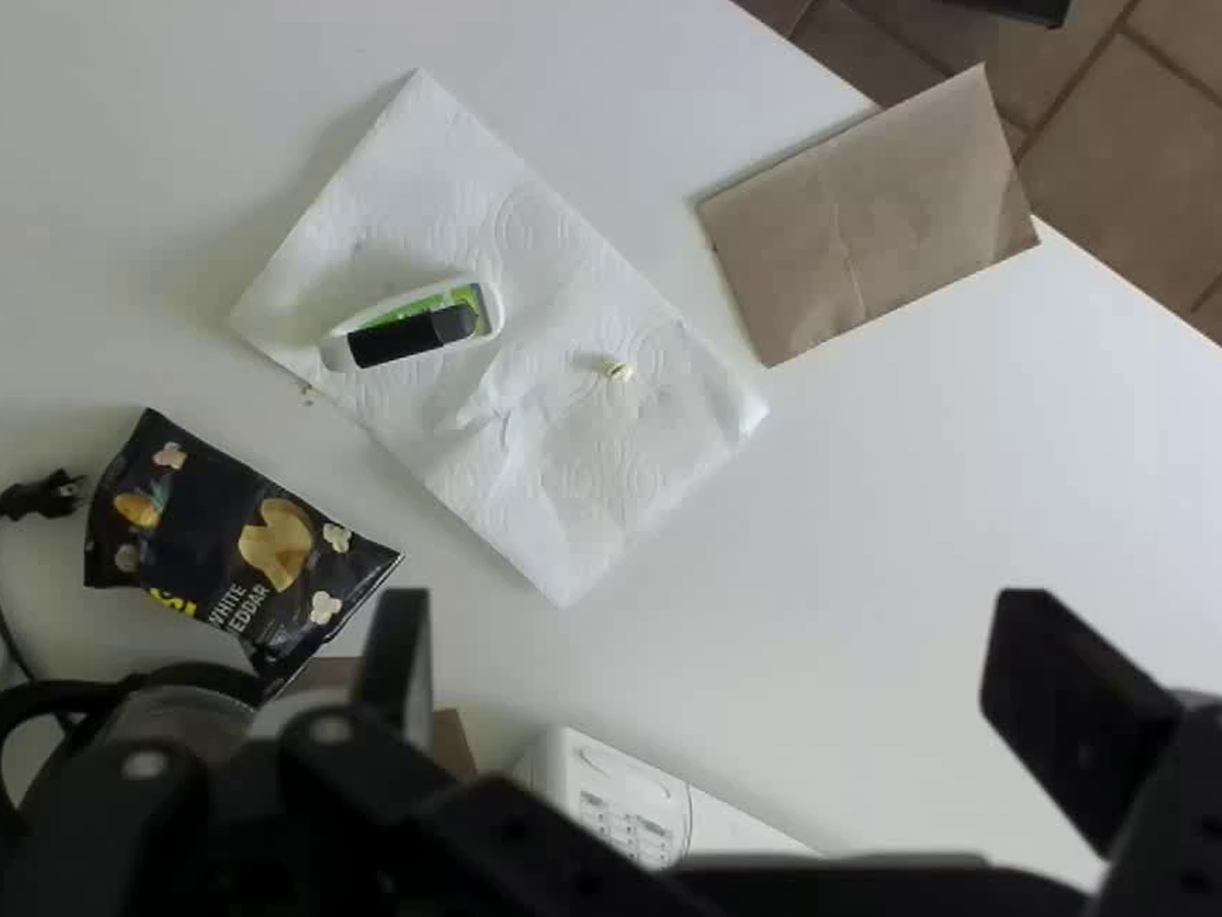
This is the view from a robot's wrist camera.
- Quick one: in the image, is the black snack bag at (235, 546) right of the paper towel at (571, 454) or left of it?
- Left.
- Is the paper towel at (571, 454) thinner than 40 centimeters across? (yes/no)
- Yes.
